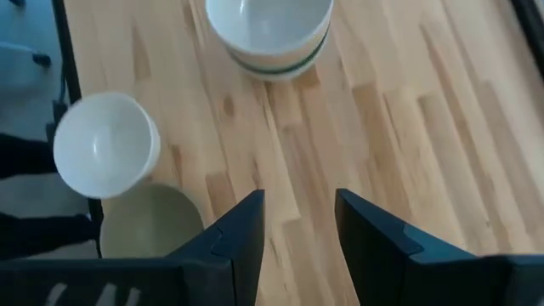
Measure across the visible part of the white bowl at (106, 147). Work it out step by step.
Physical span ≈ 15.0 cm
Edges: (62, 178), (145, 112)
Span in pixels = sqrt((145 - 62)^2 + (178 - 112)^2) = 106 px
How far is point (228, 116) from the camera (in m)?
0.459
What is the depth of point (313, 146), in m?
0.441
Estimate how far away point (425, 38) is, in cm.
44.3
